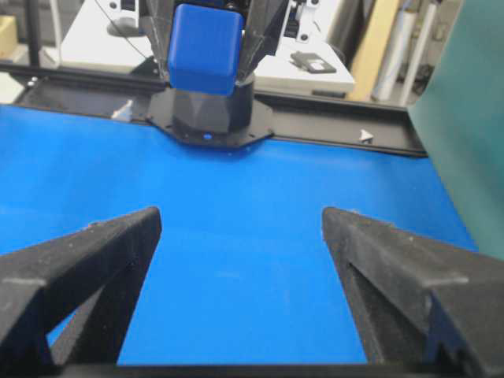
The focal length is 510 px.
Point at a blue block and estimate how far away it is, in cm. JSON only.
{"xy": [203, 58], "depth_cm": 28.4}
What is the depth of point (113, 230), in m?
0.123
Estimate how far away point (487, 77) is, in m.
0.725
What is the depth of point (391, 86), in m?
2.735
